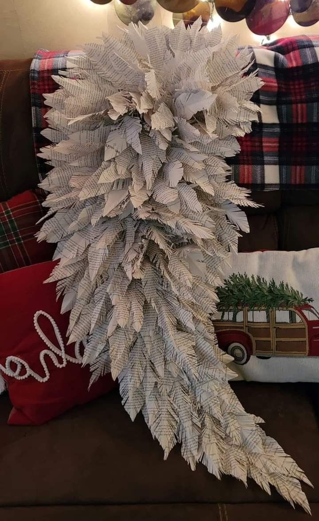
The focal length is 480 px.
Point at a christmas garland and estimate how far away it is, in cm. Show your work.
Pixel: (159, 235)
Endpoints: (130, 27), (192, 468)
Size in pixels = √((192 - 130)² + (468 - 27)²) = 445 px
Actual size ≈ 100.3 cm
Distance = focal length × actual size / size in pixels = 480 × 100.3 / 445 = 108.2 cm
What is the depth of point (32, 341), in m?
1.197
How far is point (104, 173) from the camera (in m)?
0.992
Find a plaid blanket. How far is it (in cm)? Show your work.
Pixel: (41, 87)
Endpoints: (40, 180), (48, 51)
Size in pixels = √((48 - 40)² + (180 - 51)²) = 129 px
Actual size ≈ 36.3 cm
Distance = focal length × actual size / size in pixels = 480 × 36.3 / 129 = 135.1 cm
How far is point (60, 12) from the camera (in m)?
1.406
